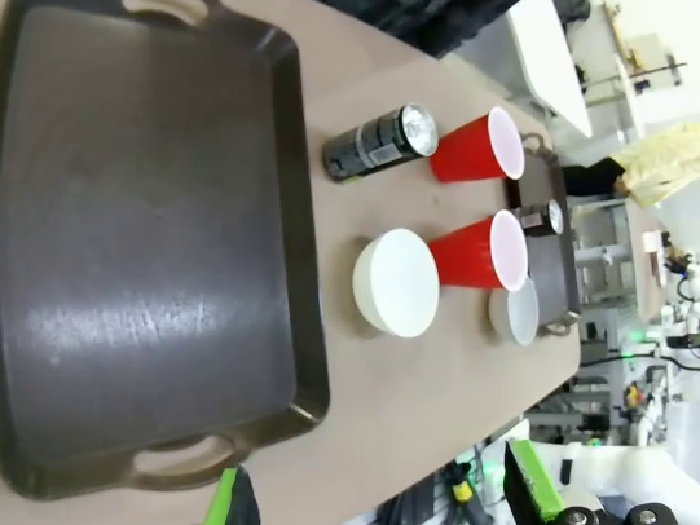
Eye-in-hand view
Q: Could you estimate how far the spot at pixel <549, 21> is from the camera?
(A) 53 cm
(B) 232 cm
(C) 87 cm
(D) 142 cm
A: (D) 142 cm
Q: What is the distance between the camera and the spot at pixel <34, 215>?
(A) 28 cm
(B) 56 cm
A: (A) 28 cm
Q: Is distance camera to the spot at pixel <148, 131> smaller than 50 cm?
(A) Yes
(B) No
A: (A) Yes
Q: If you stretched a string from the spot at pixel <549, 21> straight to the spot at pixel <34, 215>, how long would it be?
(A) 169 cm
(B) 118 cm
(C) 82 cm
A: (A) 169 cm
Q: What distance is there between the spot at pixel <594, 256> and the spot at pixel <419, 321>?
(A) 391 cm
(B) 242 cm
A: (B) 242 cm
